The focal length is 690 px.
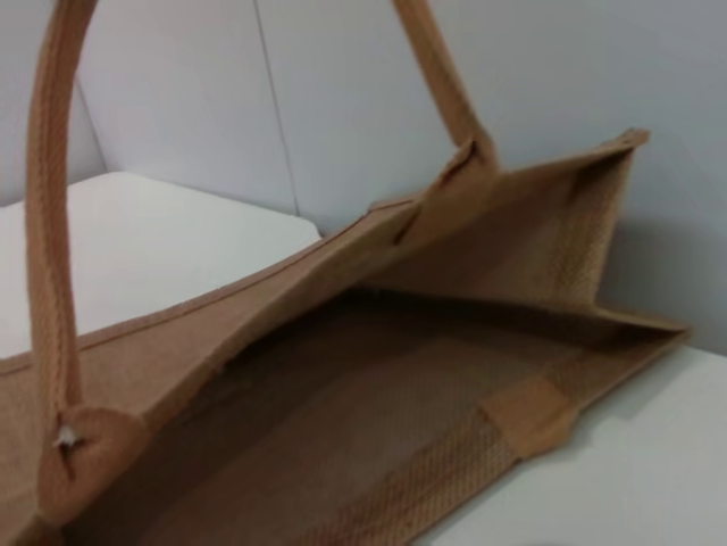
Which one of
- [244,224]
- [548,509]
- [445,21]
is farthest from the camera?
[244,224]

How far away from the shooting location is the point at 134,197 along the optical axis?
0.750 m

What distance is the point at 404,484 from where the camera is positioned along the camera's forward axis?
28.4 cm

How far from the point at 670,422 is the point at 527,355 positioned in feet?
0.251

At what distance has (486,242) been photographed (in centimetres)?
36.4

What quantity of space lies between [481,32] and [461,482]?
250 mm

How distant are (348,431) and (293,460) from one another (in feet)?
0.094

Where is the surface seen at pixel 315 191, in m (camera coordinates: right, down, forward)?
(-0.047, -0.069, 0.571)

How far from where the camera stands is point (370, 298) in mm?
437

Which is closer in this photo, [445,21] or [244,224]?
[445,21]

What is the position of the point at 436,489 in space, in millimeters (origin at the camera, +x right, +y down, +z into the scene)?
(26, 87, 278)

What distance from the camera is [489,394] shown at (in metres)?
0.329

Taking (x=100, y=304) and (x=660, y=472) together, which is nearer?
(x=660, y=472)

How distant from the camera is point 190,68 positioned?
0.639 m

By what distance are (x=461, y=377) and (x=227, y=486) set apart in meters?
0.124

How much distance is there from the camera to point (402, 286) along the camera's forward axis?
1.340 ft

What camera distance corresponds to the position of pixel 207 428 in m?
0.340

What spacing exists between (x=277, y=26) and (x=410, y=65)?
137 mm

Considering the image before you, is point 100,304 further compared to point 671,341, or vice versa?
point 100,304

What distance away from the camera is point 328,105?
0.515m

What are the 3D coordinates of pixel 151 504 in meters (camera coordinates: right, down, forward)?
(-0.093, 0.098, 0.296)

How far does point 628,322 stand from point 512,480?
0.408 feet

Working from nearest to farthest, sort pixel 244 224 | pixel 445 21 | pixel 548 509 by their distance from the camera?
1. pixel 548 509
2. pixel 445 21
3. pixel 244 224
